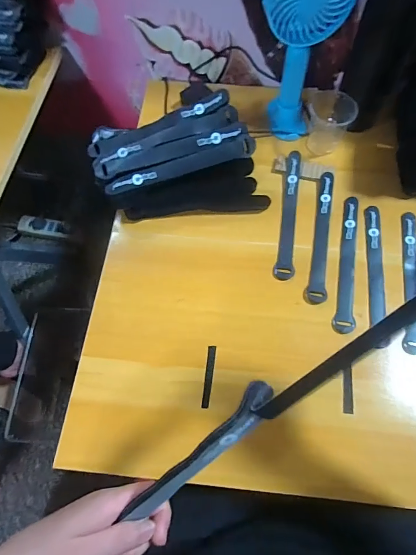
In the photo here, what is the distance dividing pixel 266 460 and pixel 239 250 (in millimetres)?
261

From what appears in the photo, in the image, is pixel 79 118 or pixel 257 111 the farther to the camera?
pixel 79 118

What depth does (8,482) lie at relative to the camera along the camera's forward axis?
80.8cm

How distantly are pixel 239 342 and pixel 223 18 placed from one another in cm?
51.4

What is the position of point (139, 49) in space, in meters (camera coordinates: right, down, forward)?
(-0.118, -0.400, 0.644)

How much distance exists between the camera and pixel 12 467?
2.668ft

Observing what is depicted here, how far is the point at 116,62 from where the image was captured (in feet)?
2.209

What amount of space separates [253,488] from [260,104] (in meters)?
0.587

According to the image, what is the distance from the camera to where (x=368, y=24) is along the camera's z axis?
464mm

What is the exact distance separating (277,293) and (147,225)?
19.8 centimetres

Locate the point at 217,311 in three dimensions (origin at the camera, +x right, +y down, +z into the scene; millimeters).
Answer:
(13, 44, 431)

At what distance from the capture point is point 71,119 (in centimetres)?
109.4

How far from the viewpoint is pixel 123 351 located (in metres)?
0.419

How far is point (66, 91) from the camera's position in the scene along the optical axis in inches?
42.00

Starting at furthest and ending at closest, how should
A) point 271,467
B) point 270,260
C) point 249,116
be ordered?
1. point 249,116
2. point 270,260
3. point 271,467

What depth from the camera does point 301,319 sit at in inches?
16.31

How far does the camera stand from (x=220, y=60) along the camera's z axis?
2.057ft

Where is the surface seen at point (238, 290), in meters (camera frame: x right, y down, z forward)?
(0.040, 0.018, 0.441)

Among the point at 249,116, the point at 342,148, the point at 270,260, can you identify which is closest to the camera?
the point at 270,260

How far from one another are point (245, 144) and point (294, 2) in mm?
170

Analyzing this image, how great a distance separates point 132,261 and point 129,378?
0.150 metres

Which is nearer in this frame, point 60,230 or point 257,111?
point 257,111
